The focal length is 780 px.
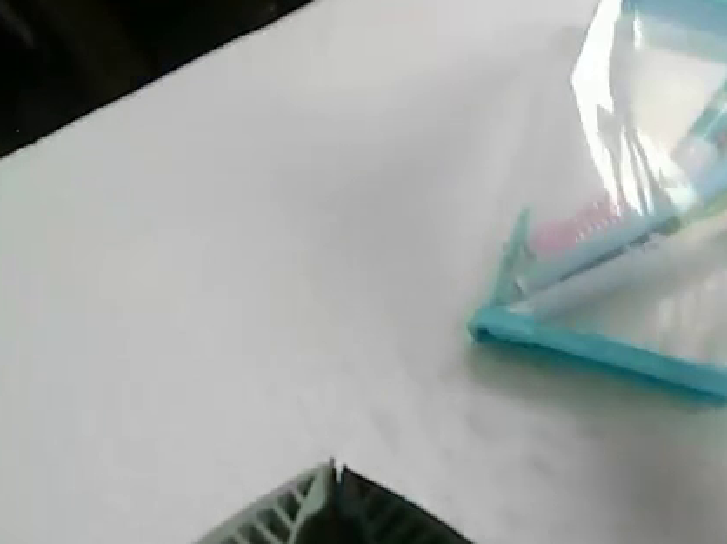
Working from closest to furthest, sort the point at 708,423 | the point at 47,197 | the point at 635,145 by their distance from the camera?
the point at 708,423 < the point at 635,145 < the point at 47,197

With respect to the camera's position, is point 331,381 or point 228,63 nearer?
point 331,381

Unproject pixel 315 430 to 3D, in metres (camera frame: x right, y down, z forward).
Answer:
(-0.021, 0.071, 0.347)

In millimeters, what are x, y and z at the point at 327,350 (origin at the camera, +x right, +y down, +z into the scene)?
(-17, 37, 366)

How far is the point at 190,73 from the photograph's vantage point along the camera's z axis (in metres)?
0.498

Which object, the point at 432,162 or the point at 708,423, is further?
the point at 432,162

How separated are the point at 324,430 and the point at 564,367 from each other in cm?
10.8

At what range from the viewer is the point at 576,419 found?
0.319m

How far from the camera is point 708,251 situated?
0.341 m

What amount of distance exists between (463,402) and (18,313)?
0.252 metres

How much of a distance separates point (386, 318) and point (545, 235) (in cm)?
8.3

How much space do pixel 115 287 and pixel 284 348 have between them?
111mm

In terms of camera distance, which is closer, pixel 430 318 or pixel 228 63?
pixel 430 318

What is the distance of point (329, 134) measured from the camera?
437 millimetres

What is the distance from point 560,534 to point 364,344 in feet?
0.397

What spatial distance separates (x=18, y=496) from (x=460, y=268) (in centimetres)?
23.5

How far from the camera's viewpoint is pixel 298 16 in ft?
1.625

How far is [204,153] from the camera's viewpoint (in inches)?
18.05

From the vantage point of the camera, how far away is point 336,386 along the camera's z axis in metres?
0.355

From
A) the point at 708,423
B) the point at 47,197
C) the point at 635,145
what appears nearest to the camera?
the point at 708,423

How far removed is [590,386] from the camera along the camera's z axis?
1.065 feet

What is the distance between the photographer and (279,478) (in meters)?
0.339

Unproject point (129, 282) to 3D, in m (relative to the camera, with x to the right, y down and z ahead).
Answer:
(-0.125, 0.006, 0.423)
